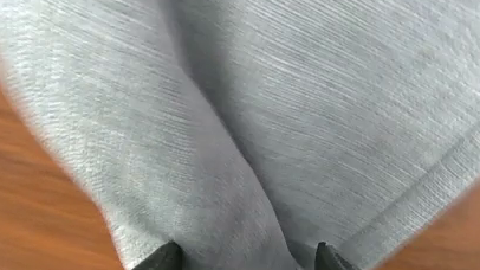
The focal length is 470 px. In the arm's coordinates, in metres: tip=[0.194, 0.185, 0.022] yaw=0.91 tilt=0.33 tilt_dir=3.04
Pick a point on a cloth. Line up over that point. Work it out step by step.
Cloth: at (263, 84)
Going straight down, the gripper lands at: (248, 255)
Error right in the picture ≈ 0.003 m
Error up in the picture ≈ 0.053 m
Picture right, in the arm's axes = (cos(yaw), sin(yaw)) = (cos(0.91), sin(0.91)) = (0.614, 0.790)
Picture up, in the arm's axes = (-sin(yaw), cos(yaw)) = (-0.790, 0.614)
Move = error right * picture right + error up * picture up = 0.003 * (0.614, 0.790) + 0.053 * (-0.790, 0.614) = (-0.040, 0.035) m
Goal = tip + move = (0.194, 0.185) + (-0.040, 0.035) = (0.154, 0.220) m
Length of the move = sqrt((-0.040)^2 + 0.035^2) = 0.053 m
Lined up before the move (within 0.02 m)? 0.053 >= 0.02, so no
